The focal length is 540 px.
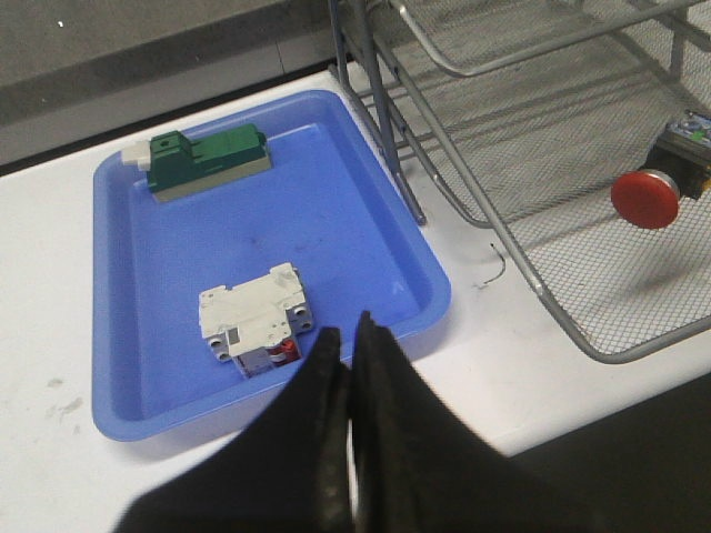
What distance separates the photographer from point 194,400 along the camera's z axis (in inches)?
15.26

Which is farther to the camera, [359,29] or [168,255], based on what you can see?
[168,255]

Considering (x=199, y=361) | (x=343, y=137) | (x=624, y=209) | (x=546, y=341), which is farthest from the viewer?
(x=343, y=137)

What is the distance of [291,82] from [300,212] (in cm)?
22.9

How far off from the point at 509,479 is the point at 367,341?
0.05 m

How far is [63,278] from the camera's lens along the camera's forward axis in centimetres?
49.3

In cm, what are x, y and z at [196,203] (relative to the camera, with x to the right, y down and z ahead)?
(-15.6, -3.7, 53.0)

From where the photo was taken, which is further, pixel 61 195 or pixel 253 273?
pixel 61 195

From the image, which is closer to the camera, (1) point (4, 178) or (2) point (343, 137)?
(2) point (343, 137)

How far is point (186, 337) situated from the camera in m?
0.42

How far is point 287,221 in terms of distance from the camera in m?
0.49

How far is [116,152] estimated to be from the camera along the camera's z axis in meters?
0.55

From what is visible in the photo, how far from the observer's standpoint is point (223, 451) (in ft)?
0.23

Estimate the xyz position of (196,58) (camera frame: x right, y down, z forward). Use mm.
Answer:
(-175, -201, 599)

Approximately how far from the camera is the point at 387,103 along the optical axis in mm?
464

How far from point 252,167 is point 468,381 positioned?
0.30 m

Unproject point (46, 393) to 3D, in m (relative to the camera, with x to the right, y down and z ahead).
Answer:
(-0.233, 0.114, 0.413)

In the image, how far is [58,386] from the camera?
1.362 feet

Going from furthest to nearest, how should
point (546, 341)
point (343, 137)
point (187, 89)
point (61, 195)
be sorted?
point (187, 89) > point (61, 195) > point (343, 137) > point (546, 341)

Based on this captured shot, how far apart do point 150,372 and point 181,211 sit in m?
0.17

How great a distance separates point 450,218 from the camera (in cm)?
46.9

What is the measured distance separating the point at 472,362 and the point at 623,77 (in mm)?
352

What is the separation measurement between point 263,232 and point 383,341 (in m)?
0.39
